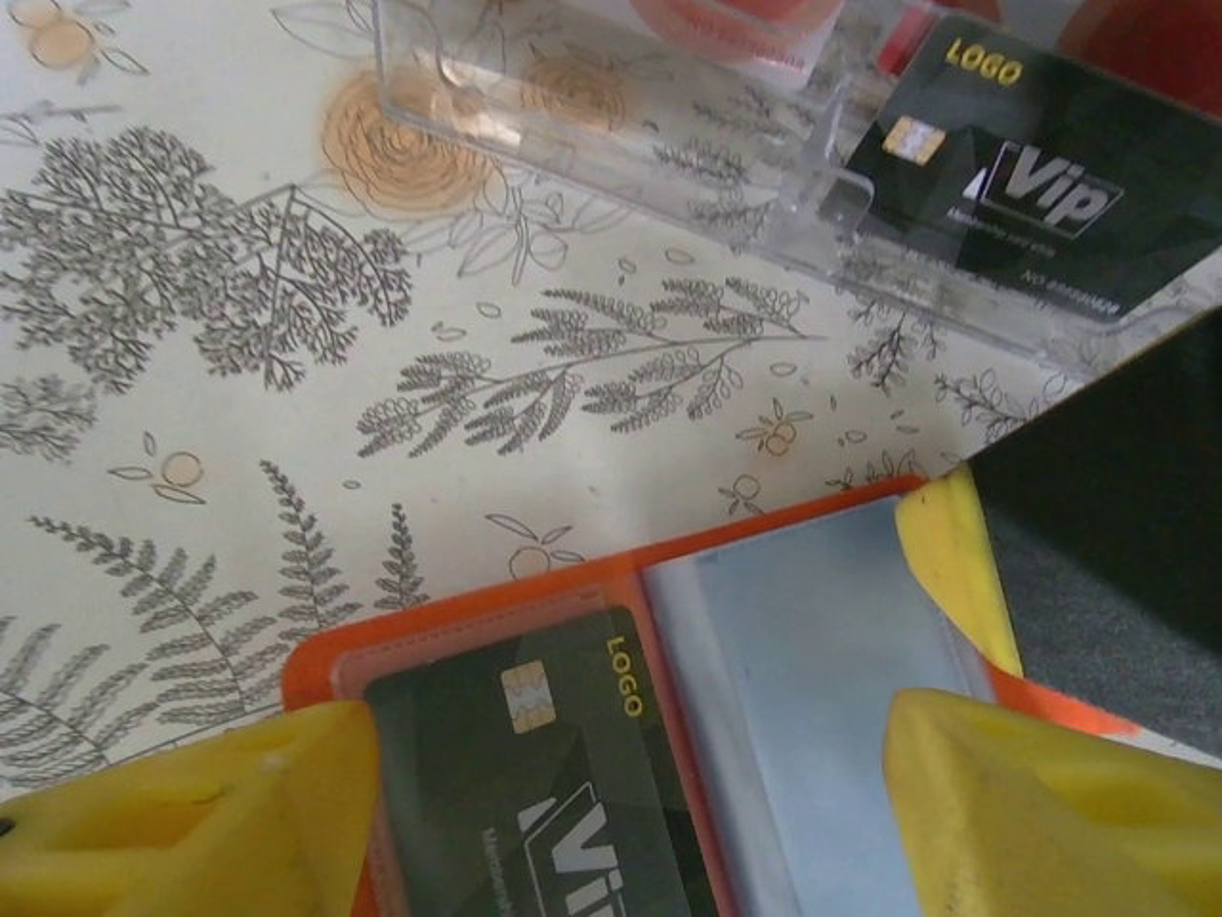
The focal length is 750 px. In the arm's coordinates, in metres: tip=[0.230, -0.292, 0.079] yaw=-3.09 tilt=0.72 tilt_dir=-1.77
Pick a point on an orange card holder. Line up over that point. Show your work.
Orange card holder: at (476, 631)
Where the gripper would land: (580, 706)
Error right in the image ≈ -0.018 m
Error up in the image ≈ 0.013 m
Image right, in the arm's axes = (cos(yaw), sin(yaw)) = (cos(-3.09), sin(-3.09)) = (-0.999, -0.052)
Image up, in the arm's axes = (-sin(yaw), cos(yaw)) = (0.052, -0.999)
Move = error right × image right + error up × image up = -0.018 × (-0.999, -0.052) + 0.013 × (0.052, -0.999) = (0.019, -0.012) m
Target = tip + move = (0.230, -0.292) + (0.019, -0.012) = (0.249, -0.304) m
Distance to move = √(0.019² + (-0.012)²) = 0.022 m
Lined up before the move (within 0.02 m)? 0.022 ≥ 0.02, so no
